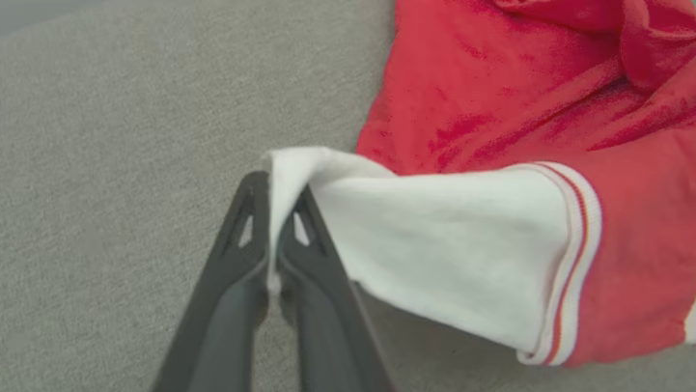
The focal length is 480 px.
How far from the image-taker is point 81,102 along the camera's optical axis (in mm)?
288

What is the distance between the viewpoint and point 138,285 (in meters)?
0.242

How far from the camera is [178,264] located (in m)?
0.249

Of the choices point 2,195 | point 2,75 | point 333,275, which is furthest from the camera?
point 2,75

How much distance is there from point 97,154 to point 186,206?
0.072 meters

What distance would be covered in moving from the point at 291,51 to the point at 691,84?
0.217 m

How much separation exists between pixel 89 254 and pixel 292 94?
0.521 ft

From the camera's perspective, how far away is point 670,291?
208mm

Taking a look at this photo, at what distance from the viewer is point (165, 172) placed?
271 mm

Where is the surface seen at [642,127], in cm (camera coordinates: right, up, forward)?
(13.5, 3.2, 24.3)

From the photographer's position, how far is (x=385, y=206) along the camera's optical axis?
125mm

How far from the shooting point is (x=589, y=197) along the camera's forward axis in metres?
0.164

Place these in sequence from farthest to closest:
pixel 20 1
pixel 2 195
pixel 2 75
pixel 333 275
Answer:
pixel 20 1, pixel 2 75, pixel 2 195, pixel 333 275

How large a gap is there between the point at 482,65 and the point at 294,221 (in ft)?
0.869

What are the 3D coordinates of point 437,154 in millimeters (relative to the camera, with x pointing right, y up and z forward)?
(50, 24, 281)

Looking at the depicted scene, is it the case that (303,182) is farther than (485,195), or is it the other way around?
(485,195)

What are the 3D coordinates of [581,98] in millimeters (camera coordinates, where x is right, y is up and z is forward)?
(137, 59, 306)

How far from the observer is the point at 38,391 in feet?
0.707

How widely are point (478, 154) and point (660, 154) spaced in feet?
0.284

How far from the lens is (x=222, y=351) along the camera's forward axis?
0.209ft

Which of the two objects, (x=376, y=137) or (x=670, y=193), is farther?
(x=376, y=137)

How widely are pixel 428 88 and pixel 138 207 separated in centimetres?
18.9
